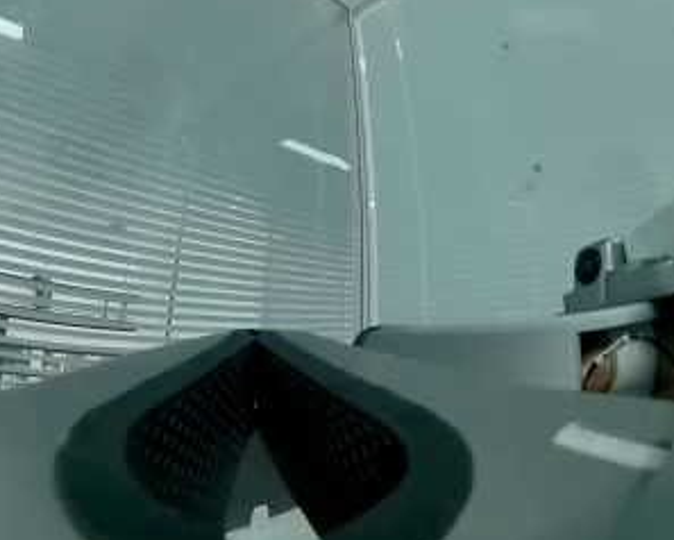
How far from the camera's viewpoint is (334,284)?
0.932 meters

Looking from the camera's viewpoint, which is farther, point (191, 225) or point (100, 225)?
point (191, 225)

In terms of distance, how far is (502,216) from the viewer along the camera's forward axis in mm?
810

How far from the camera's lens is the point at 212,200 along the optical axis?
63.6 centimetres

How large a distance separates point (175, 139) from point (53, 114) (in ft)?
0.763

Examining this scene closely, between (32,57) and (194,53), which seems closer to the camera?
(32,57)

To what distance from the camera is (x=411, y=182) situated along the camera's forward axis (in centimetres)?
96.4

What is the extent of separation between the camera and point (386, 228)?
101.2 cm

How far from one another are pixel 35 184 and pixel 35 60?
220 millimetres

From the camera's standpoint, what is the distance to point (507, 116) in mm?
792

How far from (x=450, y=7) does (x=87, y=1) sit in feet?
3.333

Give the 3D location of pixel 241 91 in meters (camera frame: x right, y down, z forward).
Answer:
(-0.210, -0.404, 0.686)

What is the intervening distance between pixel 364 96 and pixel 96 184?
90.8 centimetres

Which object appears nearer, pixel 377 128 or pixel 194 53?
pixel 194 53

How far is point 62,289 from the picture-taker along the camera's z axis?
424 millimetres

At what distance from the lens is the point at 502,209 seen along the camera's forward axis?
811mm

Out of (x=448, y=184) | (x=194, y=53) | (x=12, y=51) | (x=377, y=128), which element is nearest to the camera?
(x=12, y=51)

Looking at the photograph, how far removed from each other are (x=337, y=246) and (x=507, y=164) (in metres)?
0.477

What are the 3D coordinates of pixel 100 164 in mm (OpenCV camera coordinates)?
(-385, -157, 456)

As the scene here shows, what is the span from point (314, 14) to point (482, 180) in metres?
0.743

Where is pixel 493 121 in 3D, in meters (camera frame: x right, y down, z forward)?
(0.416, -0.353, 0.814)

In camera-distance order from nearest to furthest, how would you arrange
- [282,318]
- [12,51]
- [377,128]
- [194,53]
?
[12,51] < [194,53] < [282,318] < [377,128]

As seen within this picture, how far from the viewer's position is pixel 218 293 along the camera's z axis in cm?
65.4
